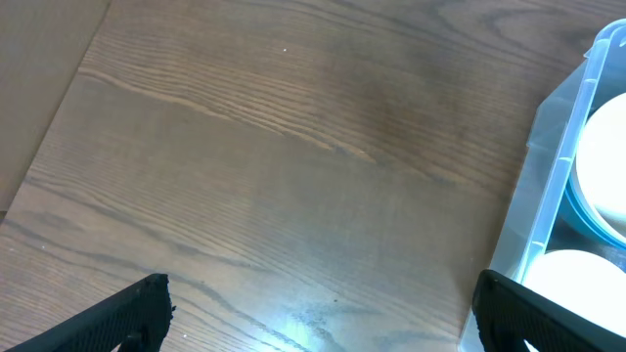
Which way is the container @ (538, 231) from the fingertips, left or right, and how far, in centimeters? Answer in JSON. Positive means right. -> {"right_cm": 19.1}
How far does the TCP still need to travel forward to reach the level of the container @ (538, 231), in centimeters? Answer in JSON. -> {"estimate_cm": 15.0}
